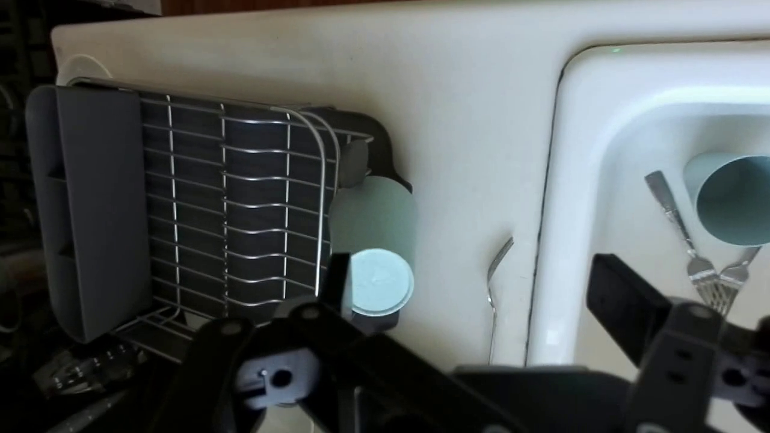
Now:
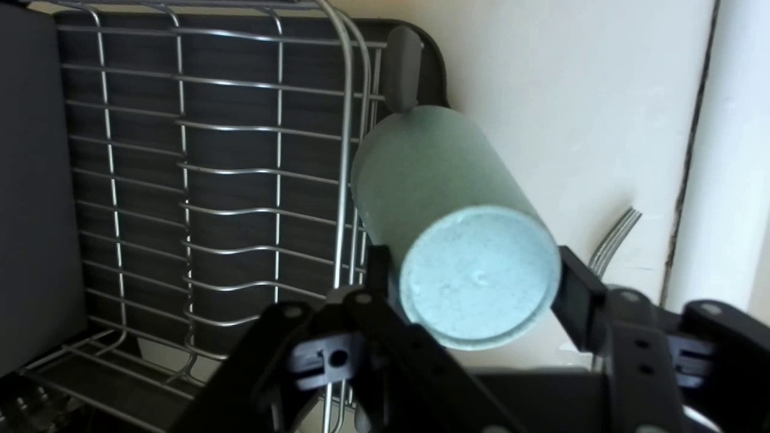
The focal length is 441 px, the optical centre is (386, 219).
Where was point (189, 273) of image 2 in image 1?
[226, 269]
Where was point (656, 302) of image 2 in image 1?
[528, 299]
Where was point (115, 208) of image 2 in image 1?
[175, 222]
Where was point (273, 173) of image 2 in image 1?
[283, 206]
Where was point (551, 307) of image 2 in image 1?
[409, 299]
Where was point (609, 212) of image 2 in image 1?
[498, 238]
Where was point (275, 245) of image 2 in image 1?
[284, 253]
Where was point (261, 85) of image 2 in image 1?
[276, 151]
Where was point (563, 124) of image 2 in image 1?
[468, 182]
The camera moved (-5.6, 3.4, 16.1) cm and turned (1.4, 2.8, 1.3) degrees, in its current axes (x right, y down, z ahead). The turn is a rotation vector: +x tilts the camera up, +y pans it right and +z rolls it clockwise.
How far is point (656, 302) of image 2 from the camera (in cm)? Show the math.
In image 1: (528, 299)
Lens distortion: small
With the camera's turn undone = (528, 299) rotated by (-1.4, -2.8, -1.3) degrees = (507, 306)
Parallax in x = 507 − 656 = -149 px
Pixels from centre = 507 − 386 = 121 px
Depth = (focal length × move right − pixels from centre × move ahead) / parallax = (441 × (-5.6) − 121 × 16.1) / (-149) = (-2469.6 − 1948.1) / (-149) = -4417.7 / (-149) = 29.6 cm
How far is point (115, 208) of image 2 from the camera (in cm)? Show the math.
In image 1: (175, 222)
Lens distortion: small
With the camera's turn undone = (175, 222) rotated by (-1.4, -2.8, -1.3) degrees = (148, 238)
Parallax in x = 148 − 115 = 33 px
Pixels from centre = 148 − 386 = -238 px
Depth = (focal length × move right − pixels from centre × move ahead) / parallax = (441 × (-5.6) − (-238) × 16.1) / 33 = (-2469.6 − (-3831.8)) / 33 = 1362.2 / 33 = 41.3 cm
